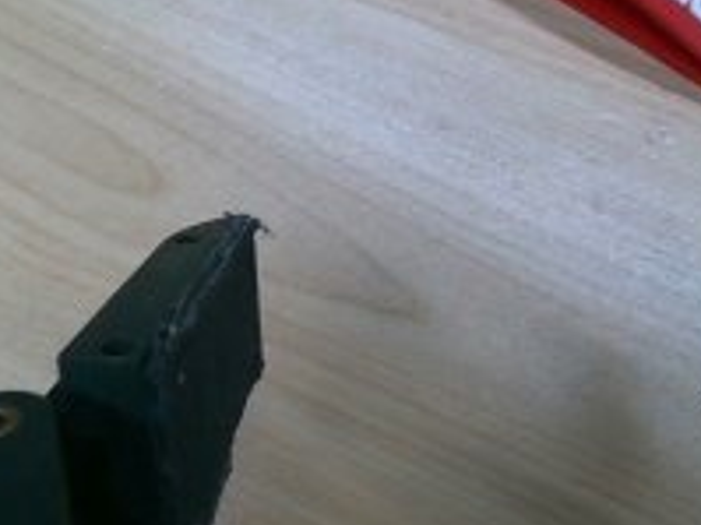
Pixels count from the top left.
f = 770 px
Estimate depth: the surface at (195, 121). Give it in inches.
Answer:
Estimated at 5.3 in.
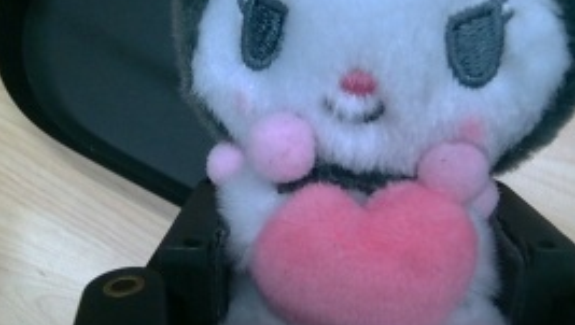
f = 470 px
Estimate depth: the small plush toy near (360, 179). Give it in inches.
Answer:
Estimated at 3.0 in.
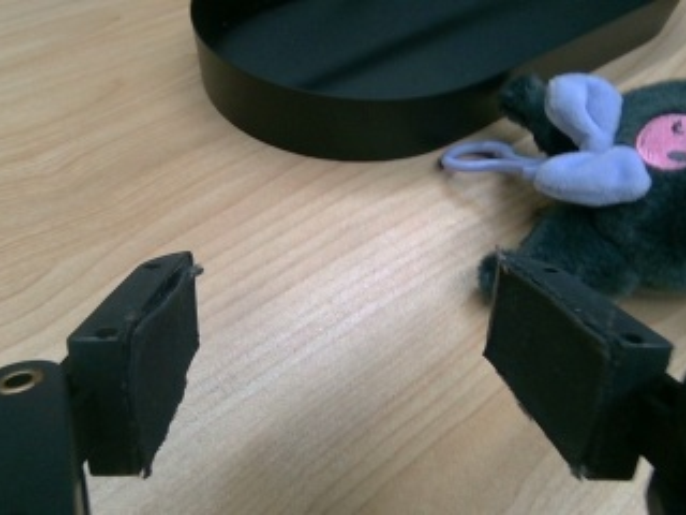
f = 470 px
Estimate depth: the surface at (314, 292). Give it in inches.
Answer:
Estimated at 6.1 in.
